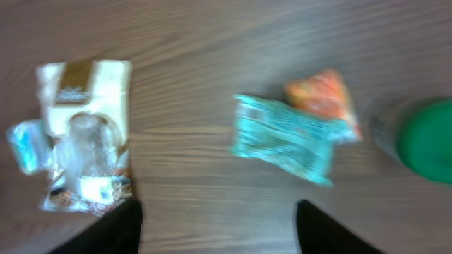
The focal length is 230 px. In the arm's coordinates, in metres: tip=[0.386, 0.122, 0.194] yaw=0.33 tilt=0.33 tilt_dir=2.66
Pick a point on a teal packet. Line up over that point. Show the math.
Teal packet: pixel (284, 137)
Going straight down, the gripper lands at: (260, 128)
Offset right in the image ≈ 0.027 m
Offset up in the image ≈ -0.006 m
Image right, in the arm's axes = (cos(yaw), sin(yaw)) = (cos(0.33), sin(0.33)) = (0.946, 0.324)
Image up, in the arm's axes = (-sin(yaw), cos(yaw)) = (-0.324, 0.946)
Move = offset right · image right + offset up · image up = 0.027 · (0.946, 0.324) + (-0.006) · (-0.324, 0.946) = (0.027, 0.003) m
New position = tip + move = (0.386, 0.122) + (0.027, 0.003) = (0.413, 0.125) m
Distance to move = √(0.027² + 0.003²) = 0.027 m
Lined up before moving (within 0.02 m)? 0.027 ≥ 0.02, so no
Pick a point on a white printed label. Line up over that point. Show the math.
White printed label: pixel (96, 190)
Going straight down, the gripper lands at: (260, 128)
Offset right in the image ≈ -0.228 m
Offset up in the image ≈ -0.102 m
Image right, in the arm's axes = (cos(yaw), sin(yaw)) = (cos(0.33), sin(0.33)) = (0.946, 0.324)
Image up, in the arm's axes = (-sin(yaw), cos(yaw)) = (-0.324, 0.946)
Move = offset right · image right + offset up · image up = -0.228 · (0.946, 0.324) + (-0.102) · (-0.324, 0.946) = (-0.183, -0.170) m
New position = tip + move = (0.386, 0.122) + (-0.183, -0.170) = (0.203, -0.048) m
Distance to move = √((-0.183)² + (-0.170)²) = 0.250 m
Lined up before moving (within 0.02 m)? 0.250 ≥ 0.02, so no
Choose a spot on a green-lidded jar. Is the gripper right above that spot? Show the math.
Green-lidded jar: pixel (410, 126)
Going straight down, the gripper lands at: (260, 128)
Offset right in the image ≈ 0.121 m
Offset up in the image ≈ 0.020 m
Image right, in the arm's axes = (cos(yaw), sin(yaw)) = (cos(0.33), sin(0.33)) = (0.946, 0.324)
Image up, in the arm's axes = (-sin(yaw), cos(yaw)) = (-0.324, 0.946)
Move = offset right · image right + offset up · image up = 0.121 · (0.946, 0.324) + 0.020 · (-0.324, 0.946) = (0.108, 0.058) m
New position = tip + move = (0.386, 0.122) + (0.108, 0.058) = (0.494, 0.180) m
Distance to move = √(0.108² + 0.058²) = 0.123 m
Lined up (within 0.02 m)? 0.123 ≥ 0.02, so no
